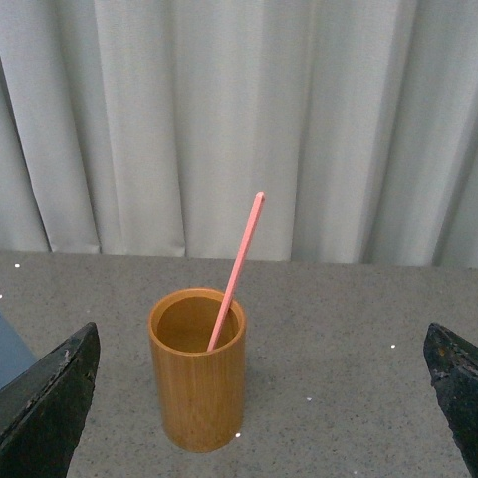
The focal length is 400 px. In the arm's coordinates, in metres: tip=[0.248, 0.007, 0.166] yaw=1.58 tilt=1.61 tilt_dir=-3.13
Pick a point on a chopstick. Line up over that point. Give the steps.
Chopstick: pixel (235, 270)
Where the gripper would land: below the image
Offset right in the image ≈ 0.000 m
Offset up in the image ≈ 0.210 m
Image right, in the arm's axes = (cos(yaw), sin(yaw)) = (cos(1.58), sin(1.58)) = (-0.009, 1.000)
Image up, in the arm's axes = (-sin(yaw), cos(yaw)) = (-1.000, -0.009)
Move = offset right · image right + offset up · image up = 0.000 · (-0.009, 1.000) + 0.210 · (-1.000, -0.009) = (-0.210, -0.002) m
New position = tip + move = (0.248, 0.007) + (-0.210, -0.002) = (0.038, 0.005) m
Distance to move = √((-0.210)² + (-0.002)²) = 0.210 m
Already lined up (within 0.02 m)? 0.210 ≥ 0.02, so no
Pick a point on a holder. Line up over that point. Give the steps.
Holder: pixel (196, 397)
Where the gripper would land: below the image
Offset right in the image ≈ -0.034 m
Offset up in the image ≈ 0.146 m
Image right, in the arm's axes = (cos(yaw), sin(yaw)) = (cos(1.58), sin(1.58)) = (-0.009, 1.000)
Image up, in the arm's axes = (-sin(yaw), cos(yaw)) = (-1.000, -0.009)
Move = offset right · image right + offset up · image up = -0.034 · (-0.009, 1.000) + 0.146 · (-1.000, -0.009) = (-0.146, -0.035) m
New position = tip + move = (0.248, 0.007) + (-0.146, -0.035) = (0.102, -0.028) m
Distance to move = √((-0.146)² + (-0.035)²) = 0.150 m
Already lined up (within 0.02 m)? 0.150 ≥ 0.02, so no
